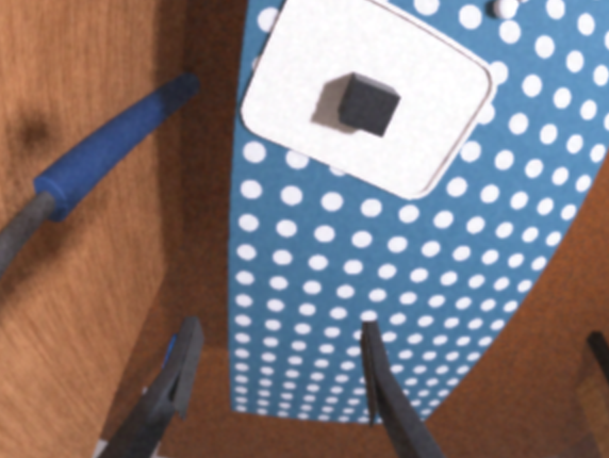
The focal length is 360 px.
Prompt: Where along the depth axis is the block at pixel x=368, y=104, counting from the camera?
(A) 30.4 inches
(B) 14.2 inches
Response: B

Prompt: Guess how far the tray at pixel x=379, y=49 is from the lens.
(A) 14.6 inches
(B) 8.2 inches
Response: A

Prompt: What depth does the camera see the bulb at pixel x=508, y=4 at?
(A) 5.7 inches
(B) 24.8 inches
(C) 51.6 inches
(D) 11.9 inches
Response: D

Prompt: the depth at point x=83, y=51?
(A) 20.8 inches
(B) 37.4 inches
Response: A

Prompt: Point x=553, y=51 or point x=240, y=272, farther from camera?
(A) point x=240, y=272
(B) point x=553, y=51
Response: A

